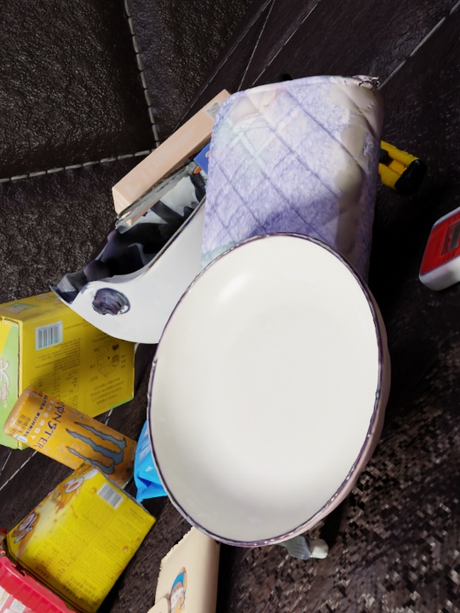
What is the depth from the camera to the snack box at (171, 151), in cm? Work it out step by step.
Edge pixels: (114, 206), (229, 96)
Real size across the line of sight ≈ 16.5 cm
Size in the image = √((229 - 114)² + (206 - 96)²) = 159 px
Focal length ≈ 780 px
Distance = focal length × real size / size in the image = 780 × 16.5 / 159 = 80.9 cm
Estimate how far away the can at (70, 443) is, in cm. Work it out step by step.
Edge pixels: (12, 407), (132, 469)
Real size across the line of sight ≈ 14.8 cm
Size in the image = √((132 - 12)² + (469 - 407)²) = 135 px
Distance = focal length × real size / size in the image = 780 × 14.8 / 135 = 85.5 cm
